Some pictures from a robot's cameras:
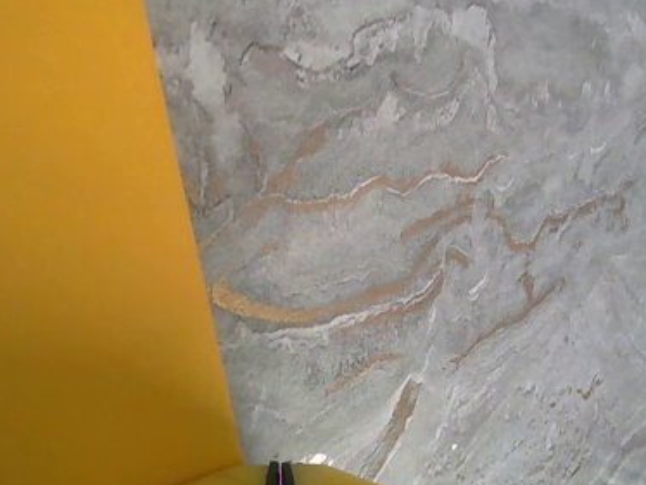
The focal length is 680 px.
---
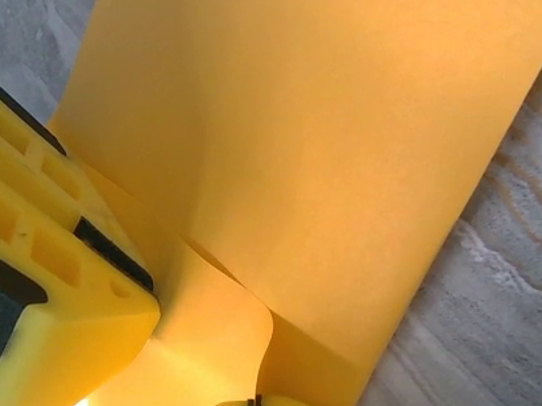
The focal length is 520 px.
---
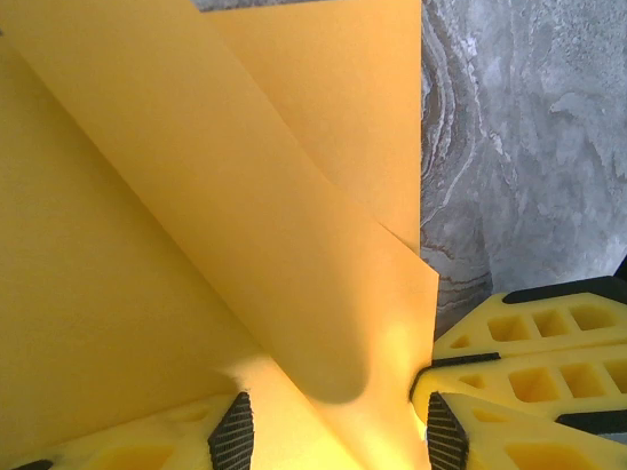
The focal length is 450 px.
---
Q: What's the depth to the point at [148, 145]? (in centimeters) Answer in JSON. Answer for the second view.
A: {"result_cm": 10.9}
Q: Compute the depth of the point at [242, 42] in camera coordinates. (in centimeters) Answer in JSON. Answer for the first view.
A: {"result_cm": 8.5}
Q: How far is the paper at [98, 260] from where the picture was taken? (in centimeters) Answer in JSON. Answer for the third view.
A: {"result_cm": 6.8}
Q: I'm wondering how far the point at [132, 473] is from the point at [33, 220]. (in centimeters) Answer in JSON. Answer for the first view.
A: {"result_cm": 3.2}
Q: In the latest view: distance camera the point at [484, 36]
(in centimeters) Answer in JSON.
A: {"result_cm": 11.6}
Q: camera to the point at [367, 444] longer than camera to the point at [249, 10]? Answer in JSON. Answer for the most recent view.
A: {"result": true}
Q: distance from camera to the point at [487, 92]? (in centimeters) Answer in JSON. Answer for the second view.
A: {"result_cm": 7.7}
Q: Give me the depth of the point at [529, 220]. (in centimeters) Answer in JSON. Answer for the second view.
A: {"result_cm": 7.6}
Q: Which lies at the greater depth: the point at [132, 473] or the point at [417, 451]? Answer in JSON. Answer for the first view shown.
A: {"result": "point at [417, 451]"}
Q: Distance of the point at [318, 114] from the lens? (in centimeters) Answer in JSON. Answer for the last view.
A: {"result_cm": 8.6}
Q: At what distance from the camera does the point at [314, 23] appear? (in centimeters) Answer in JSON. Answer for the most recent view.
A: {"result_cm": 8.0}
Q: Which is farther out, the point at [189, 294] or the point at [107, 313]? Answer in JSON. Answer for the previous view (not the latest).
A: {"result": "point at [189, 294]"}
